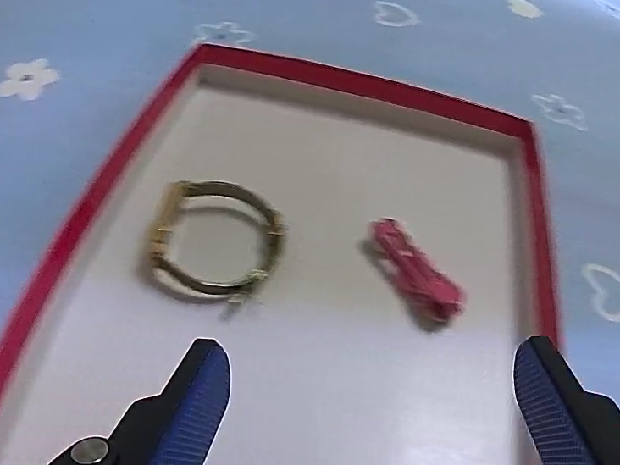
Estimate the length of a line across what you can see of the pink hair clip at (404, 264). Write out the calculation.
True span ≈ 5.9 cm
Endpoints: (369, 227), (454, 317)
Span in the image = √((454 − 369)² + (317 − 227)²) = 124 px
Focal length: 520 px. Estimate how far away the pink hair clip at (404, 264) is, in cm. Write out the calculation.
Distance from the camera = focal length × true span ÷ span in the image = 520 × 5.9 ÷ 124 = 24.7 cm
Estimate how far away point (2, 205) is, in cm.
22.0
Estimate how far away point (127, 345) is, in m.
0.194
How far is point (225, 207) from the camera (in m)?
0.250
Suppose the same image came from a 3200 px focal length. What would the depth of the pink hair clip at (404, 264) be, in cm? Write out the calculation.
Distance from the camera = focal length × true span ÷ span in the image = 3200 × 5.9 ÷ 124 = 152.3 cm
